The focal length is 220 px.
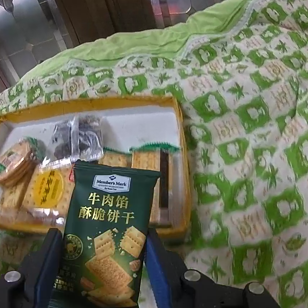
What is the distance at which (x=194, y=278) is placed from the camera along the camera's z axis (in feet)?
0.240

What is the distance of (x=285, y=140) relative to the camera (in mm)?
223

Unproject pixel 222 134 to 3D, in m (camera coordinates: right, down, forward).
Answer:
(0.092, -0.026, 0.283)

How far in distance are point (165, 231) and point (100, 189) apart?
0.088 m

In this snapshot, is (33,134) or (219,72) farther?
(219,72)

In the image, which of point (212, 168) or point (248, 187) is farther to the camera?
point (212, 168)

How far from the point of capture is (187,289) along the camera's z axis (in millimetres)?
69

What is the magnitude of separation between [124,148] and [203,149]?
0.329 feet

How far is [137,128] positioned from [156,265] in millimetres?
231

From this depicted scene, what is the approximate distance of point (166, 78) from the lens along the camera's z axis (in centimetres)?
32.4

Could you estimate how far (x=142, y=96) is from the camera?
11.66 inches

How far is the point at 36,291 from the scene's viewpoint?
0.056 m

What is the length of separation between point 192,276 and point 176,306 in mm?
15

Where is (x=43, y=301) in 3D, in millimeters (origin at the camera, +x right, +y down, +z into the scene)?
(-37, 53, 58)

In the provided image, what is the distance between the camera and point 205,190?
24.2cm

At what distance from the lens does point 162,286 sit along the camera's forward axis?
0.072 meters

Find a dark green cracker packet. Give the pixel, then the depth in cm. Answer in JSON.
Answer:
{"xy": [107, 242], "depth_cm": 10.4}

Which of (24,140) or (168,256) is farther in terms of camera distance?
(24,140)
